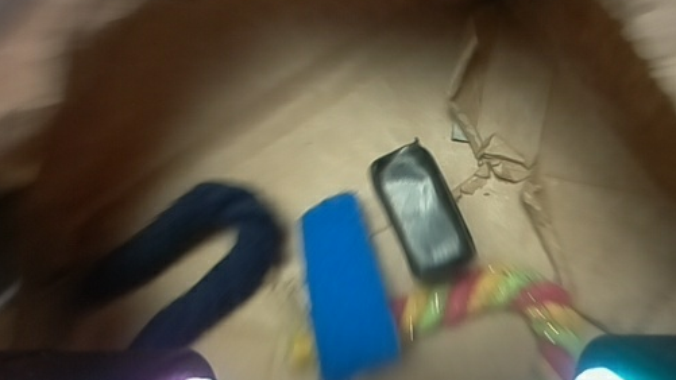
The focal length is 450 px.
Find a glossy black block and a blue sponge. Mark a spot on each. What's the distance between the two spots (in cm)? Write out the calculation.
Glossy black block: pixel (424, 206), depth ≈ 15.6 cm
Blue sponge: pixel (348, 285), depth ≈ 16.1 cm
Offset in the image plane ≈ 3.9 cm
Depth offset = 16.1 - 15.6 = 0.5 cm
Distance = sqrt(offset in the image plane^2 + depth offset^2) = sqrt(3.9^2 + 0.5^2) = 3.9 cm
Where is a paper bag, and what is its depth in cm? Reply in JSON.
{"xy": [617, 16], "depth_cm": 9.6}
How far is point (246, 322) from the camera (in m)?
0.189
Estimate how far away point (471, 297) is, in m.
0.174
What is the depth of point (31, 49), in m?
0.119
